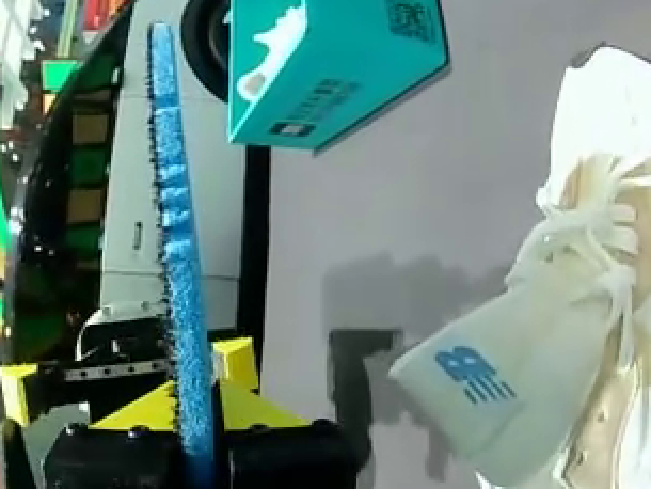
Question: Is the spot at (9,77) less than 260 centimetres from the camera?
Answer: No

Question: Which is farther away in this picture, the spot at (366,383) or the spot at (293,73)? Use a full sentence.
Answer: Looking at the spot at (366,383) and the spot at (293,73), the one further back is the spot at (366,383).

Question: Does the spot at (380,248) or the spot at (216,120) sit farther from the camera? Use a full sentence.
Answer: Of the pair the spot at (380,248) and the spot at (216,120), the one farther out is the spot at (216,120).

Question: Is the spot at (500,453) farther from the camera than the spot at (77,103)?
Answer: No

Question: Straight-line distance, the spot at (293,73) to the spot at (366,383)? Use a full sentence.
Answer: The actual distance between the spot at (293,73) and the spot at (366,383) is close to 34.5 centimetres.

